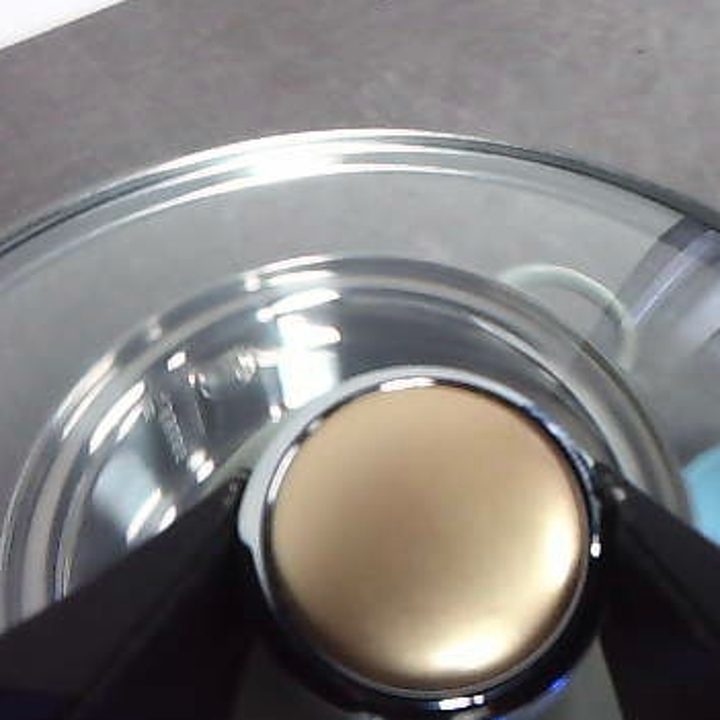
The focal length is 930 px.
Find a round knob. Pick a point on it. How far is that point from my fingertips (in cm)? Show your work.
Where the fingertips would meet: at (422, 496), depth ≈ 13.3 cm
Round knob: at (429, 538), depth ≈ 10.4 cm
Forward = object depth - fingertip depth = 10.4 - 13.3 = -2.9 cm
Right of the fingertips ≈ 0.1 cm
Down from the fingertips ≈ -0.1 cm
Total distance = √(forward² + right² + down²) = √((-2.9)² + 0.1² + (-0.1)²) = 2.9 cm
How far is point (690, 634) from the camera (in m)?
0.095
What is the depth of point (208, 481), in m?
0.185
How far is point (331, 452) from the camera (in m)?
0.109
